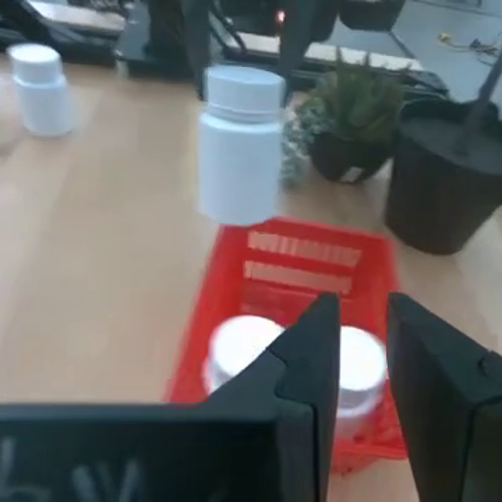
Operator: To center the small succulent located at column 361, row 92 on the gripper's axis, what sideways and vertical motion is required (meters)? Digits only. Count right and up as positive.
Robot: 0.026, 0.046
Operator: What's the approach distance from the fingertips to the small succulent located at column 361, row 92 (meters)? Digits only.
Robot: 0.316
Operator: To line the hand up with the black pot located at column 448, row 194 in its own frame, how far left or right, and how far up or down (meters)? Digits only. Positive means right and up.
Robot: 0.089, -0.027
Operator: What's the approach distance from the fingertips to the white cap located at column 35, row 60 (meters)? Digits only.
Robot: 0.308
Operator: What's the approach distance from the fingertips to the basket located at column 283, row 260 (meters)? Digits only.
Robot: 0.198
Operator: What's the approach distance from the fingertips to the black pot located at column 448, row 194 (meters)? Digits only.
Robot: 0.247
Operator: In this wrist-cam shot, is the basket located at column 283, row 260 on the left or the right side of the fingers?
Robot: left
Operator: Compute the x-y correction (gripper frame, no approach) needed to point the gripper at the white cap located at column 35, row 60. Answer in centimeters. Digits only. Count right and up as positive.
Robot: -24.7, 7.2
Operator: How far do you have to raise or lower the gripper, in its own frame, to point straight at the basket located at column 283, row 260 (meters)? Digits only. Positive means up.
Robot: -0.062
